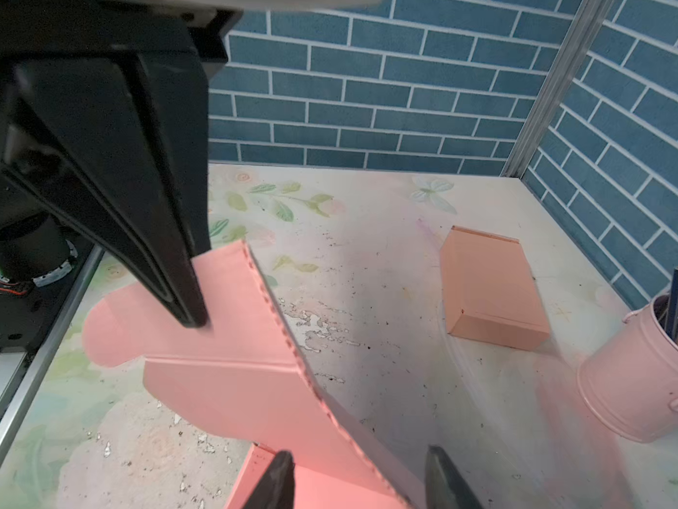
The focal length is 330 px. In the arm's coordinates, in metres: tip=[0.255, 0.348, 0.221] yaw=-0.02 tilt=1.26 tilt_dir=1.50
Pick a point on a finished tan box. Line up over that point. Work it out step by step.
Finished tan box: pixel (493, 287)
Where the gripper would land: below the picture
Gap right in the picture: about 0.205 m
Gap up in the picture: about 0.248 m
Picture right, in the arm's axes = (cos(yaw), sin(yaw)) = (cos(-0.02), sin(-0.02)) = (1.000, -0.020)
Picture up, in the arm's axes = (-sin(yaw), cos(yaw)) = (0.020, 1.000)
Move = gap right * picture right + gap up * picture up = 0.205 * (1.000, -0.020) + 0.248 * (0.020, 1.000) = (0.210, 0.244) m
Target = tip + move = (0.255, 0.348) + (0.210, 0.244) = (0.465, 0.592) m
Length of the move = sqrt(0.210^2 + 0.244^2) = 0.322 m
Lined up before moving (within 0.02 m)? 0.322 >= 0.02, so no
